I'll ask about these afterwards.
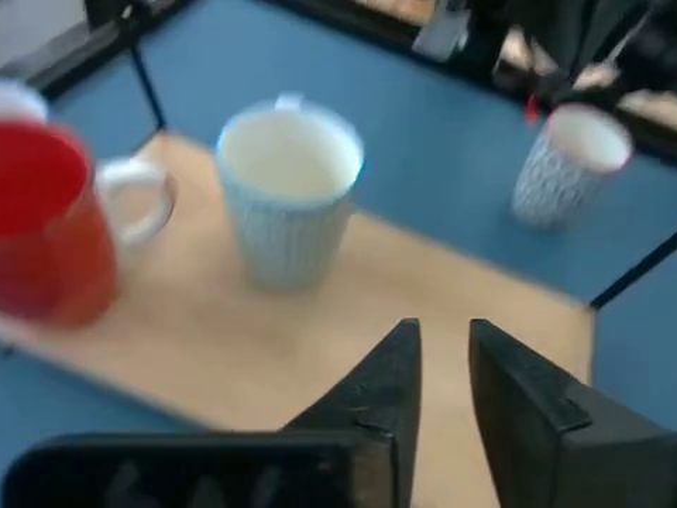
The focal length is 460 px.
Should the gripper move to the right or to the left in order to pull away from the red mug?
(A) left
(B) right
(B) right

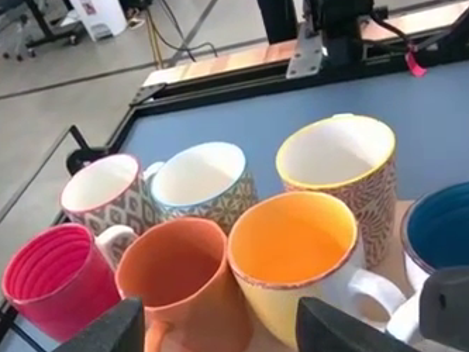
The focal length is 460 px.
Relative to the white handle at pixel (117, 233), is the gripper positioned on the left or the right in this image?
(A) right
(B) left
(A) right

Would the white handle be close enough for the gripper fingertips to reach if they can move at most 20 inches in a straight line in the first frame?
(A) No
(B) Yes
(B) Yes

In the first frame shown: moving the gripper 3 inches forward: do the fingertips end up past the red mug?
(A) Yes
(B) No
(B) No

